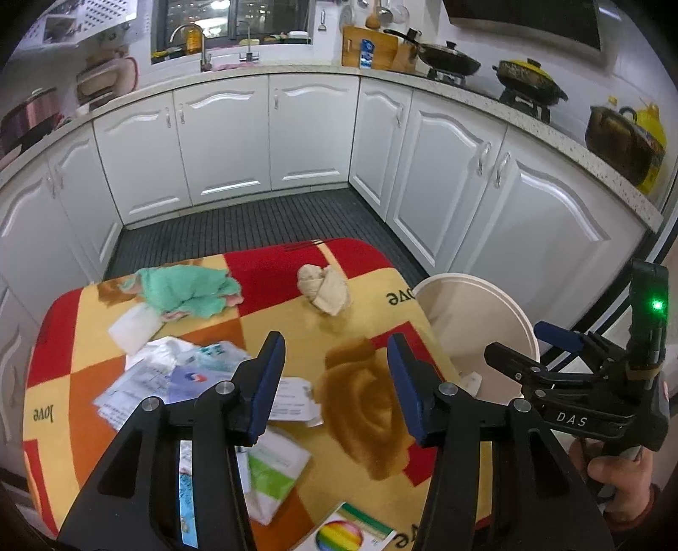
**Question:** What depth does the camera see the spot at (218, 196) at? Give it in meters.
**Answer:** 1.268 m, roughly.

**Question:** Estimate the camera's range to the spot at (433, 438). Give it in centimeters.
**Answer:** Depth: 6.4 cm.

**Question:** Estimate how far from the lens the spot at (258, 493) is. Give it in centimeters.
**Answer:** Depth: 13.3 cm.

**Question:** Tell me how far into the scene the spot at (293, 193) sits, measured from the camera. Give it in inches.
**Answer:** 56.9 in from the camera.

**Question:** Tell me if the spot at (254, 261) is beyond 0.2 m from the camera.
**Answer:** Yes.

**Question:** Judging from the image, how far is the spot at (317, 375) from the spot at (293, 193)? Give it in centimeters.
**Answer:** Looks like 136.0 cm.

